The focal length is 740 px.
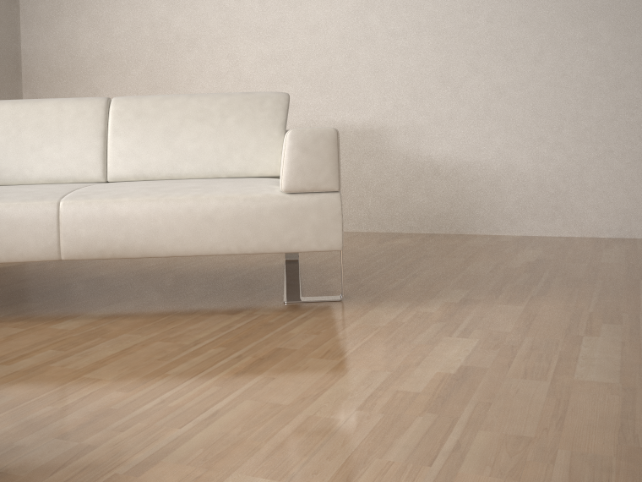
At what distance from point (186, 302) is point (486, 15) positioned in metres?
2.25

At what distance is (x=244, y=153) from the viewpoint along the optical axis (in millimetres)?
2900

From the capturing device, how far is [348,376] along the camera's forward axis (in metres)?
1.76

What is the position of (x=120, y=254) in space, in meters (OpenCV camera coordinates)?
(-0.63, 0.04, 2.33)

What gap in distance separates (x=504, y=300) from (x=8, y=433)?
155 centimetres

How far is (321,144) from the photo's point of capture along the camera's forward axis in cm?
230

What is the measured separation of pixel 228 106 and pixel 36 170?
792 mm

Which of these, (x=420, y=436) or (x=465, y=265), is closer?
(x=420, y=436)

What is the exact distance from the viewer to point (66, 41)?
15.8 feet

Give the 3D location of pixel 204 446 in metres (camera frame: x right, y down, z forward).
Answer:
(-0.21, 0.37, 1.41)

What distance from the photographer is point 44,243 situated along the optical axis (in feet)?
7.57

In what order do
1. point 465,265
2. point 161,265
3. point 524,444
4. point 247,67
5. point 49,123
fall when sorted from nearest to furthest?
point 524,444 < point 49,123 < point 465,265 < point 161,265 < point 247,67

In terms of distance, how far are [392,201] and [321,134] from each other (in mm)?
1861

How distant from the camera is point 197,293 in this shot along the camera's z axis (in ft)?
8.86

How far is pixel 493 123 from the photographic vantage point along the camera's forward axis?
383 centimetres

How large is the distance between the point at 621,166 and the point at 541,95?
0.51 meters

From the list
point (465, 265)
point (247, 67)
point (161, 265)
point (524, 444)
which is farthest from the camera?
point (247, 67)

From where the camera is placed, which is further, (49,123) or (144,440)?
(49,123)

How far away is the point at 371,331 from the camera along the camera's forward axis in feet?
7.03

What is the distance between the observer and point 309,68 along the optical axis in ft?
13.7

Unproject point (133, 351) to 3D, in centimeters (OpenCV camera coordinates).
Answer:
(-50, 29, 201)

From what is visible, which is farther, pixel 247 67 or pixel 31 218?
pixel 247 67

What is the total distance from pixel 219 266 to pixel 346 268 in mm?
560
